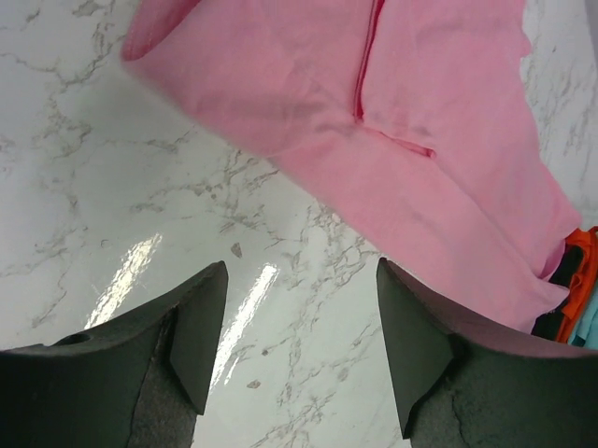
In camera coordinates, the spot at pixel x=70, y=63 has a depth of 16.0 centimetres.
The estimated distance from the spot at pixel x=522, y=46 to the spot at pixel x=70, y=63 is 37.9 centimetres.
The estimated depth of the spot at pixel x=433, y=193 from the camera is 34.1 centimetres.
The vector from the spot at pixel x=230, y=242 to the spot at pixel x=106, y=121 has a length of 9.4 centimetres.
